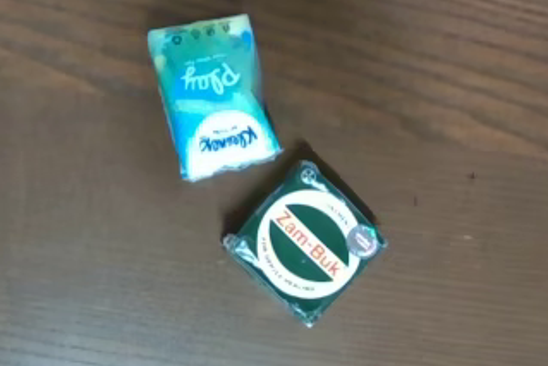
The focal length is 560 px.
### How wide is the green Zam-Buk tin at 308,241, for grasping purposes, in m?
roughly 0.060 meters

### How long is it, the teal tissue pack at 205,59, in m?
Somewhere around 0.074 meters.

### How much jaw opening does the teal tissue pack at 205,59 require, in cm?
4.9 centimeters wide.

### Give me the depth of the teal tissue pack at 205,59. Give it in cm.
The teal tissue pack at 205,59 sits about 27.3 centimeters away.

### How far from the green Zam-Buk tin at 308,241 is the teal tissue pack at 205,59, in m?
approx 0.105 meters

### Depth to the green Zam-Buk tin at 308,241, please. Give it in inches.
I'd say 11.4 inches.

